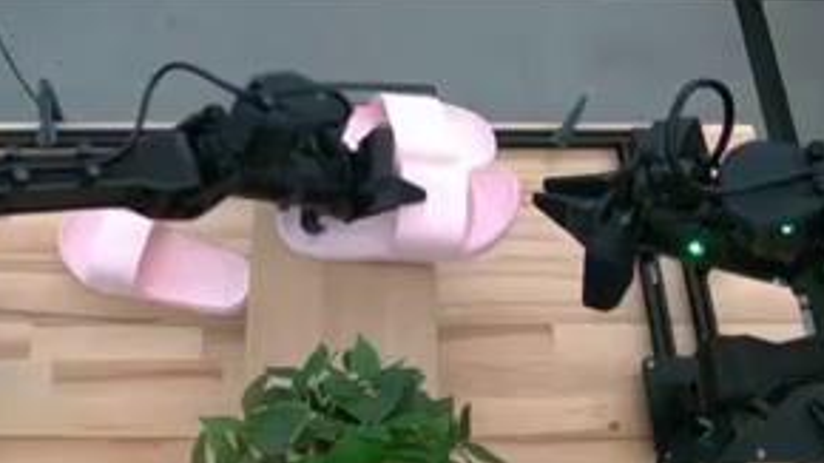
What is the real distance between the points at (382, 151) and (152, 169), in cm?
20.2
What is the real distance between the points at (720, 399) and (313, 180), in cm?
45.9
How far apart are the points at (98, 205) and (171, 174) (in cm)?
6.9
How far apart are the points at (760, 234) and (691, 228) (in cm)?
7.0
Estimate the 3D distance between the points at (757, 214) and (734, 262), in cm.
8.8
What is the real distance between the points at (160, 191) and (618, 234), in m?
0.371
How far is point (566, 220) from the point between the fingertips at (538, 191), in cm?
4.2
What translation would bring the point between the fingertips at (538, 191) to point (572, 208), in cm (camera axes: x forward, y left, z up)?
-4.2, -1.6, -1.7
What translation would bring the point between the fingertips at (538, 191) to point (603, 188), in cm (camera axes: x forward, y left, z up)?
-2.0, -4.8, 0.1
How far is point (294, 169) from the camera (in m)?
0.839
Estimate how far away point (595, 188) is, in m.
0.746
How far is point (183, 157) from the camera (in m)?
0.799
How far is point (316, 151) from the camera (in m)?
0.858
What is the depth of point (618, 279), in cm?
65.5
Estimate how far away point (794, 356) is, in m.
0.875
